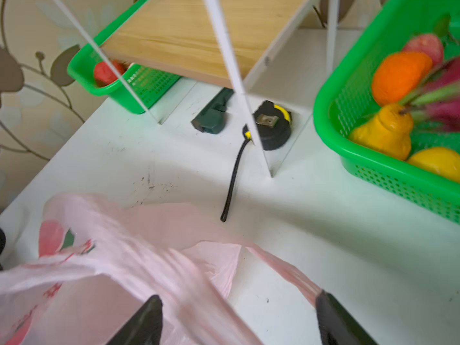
After a horizontal flip (left swapped with right), which half of the image would the part of the basket @ (410, 15) be in, left or right?
left
Moving the basket @ (410, 15) the greatest distance sideways to touch a side border, which border, right or left, would it touch?
left
